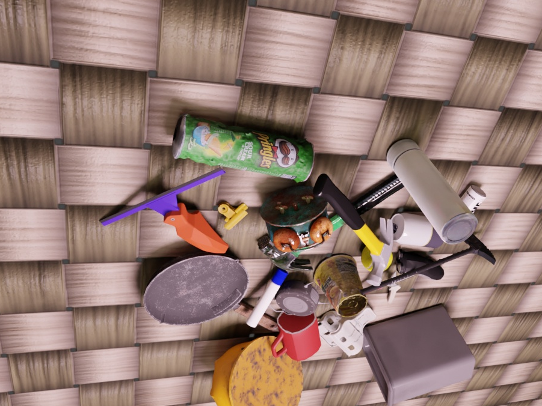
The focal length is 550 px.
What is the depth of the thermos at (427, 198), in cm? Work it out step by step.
Edges: (393, 143), (466, 239)
Physical size across the view ≈ 21.2 cm
Size in the image = √((466 - 393)² + (239 - 143)²) = 121 px
Depth = focal length · physical size / size in the image = 550 · 21.2 / 121 = 96.4 cm
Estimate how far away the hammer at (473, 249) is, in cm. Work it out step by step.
Edges: (362, 289), (495, 258)
Physical size across the view ≈ 29.0 cm
Size in the image = √((495 - 362)² + (289 - 258)²) = 137 px
Depth = focal length · physical size / size in the image = 550 · 29.0 / 137 = 116.4 cm
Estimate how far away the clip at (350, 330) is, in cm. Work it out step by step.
Edges: (319, 318), (375, 318)
Physical size across the view ≈ 13.4 cm
Size in the image = 375 - 319 = 56 px
Depth = focal length · physical size / size in the image = 550 · 13.4 / 56 = 131.6 cm
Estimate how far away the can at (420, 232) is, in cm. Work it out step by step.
Edges: (393, 238), (443, 242)
Physical size across the view ≈ 10.5 cm
Size in the image = √((443 - 393)² + (242 - 238)²) = 50 px
Depth = focal length · physical size / size in the image = 550 · 10.5 / 50 = 115.5 cm
